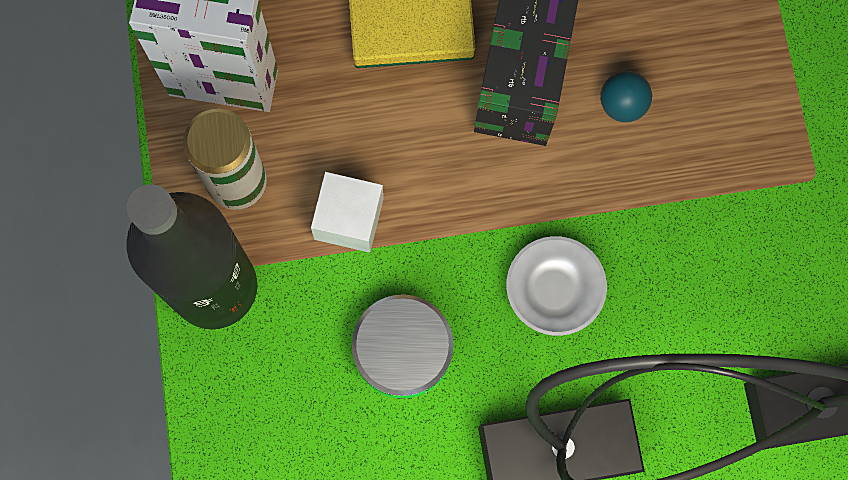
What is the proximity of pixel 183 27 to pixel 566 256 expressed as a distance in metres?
0.380

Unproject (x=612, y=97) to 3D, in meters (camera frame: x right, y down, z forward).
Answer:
(0.162, -0.123, 1.192)

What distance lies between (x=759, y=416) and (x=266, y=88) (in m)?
0.498

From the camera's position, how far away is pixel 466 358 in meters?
1.184

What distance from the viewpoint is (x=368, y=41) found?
121.4 cm

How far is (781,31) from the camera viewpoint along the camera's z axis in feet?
4.092

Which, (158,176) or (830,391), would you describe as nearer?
(830,391)

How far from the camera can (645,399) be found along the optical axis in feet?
3.867

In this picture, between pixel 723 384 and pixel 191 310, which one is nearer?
pixel 191 310

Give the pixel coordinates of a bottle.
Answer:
(189,256)

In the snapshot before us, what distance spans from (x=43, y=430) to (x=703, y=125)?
1.267 m

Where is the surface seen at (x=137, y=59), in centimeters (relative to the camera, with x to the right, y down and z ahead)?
(-25.6, -16.1, 123.5)

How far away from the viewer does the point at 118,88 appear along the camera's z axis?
2.216 meters

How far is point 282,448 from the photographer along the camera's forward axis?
3.828 ft

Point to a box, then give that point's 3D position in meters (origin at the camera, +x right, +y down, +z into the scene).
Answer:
[209, 50], at (-0.168, -0.148, 1.083)

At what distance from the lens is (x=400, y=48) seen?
1.213 metres

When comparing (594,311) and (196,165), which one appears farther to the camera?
(594,311)

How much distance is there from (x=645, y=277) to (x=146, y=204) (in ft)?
1.581

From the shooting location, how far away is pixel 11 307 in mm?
2142
